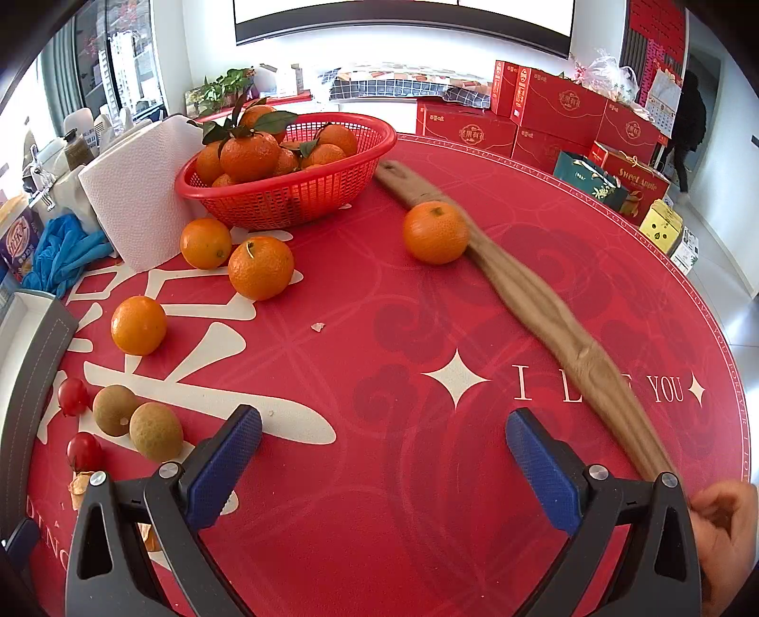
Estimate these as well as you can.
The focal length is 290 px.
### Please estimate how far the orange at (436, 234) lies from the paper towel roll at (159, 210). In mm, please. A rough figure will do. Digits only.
188

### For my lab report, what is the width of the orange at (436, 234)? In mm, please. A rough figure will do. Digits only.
36

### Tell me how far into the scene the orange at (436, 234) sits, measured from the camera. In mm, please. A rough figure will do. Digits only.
147

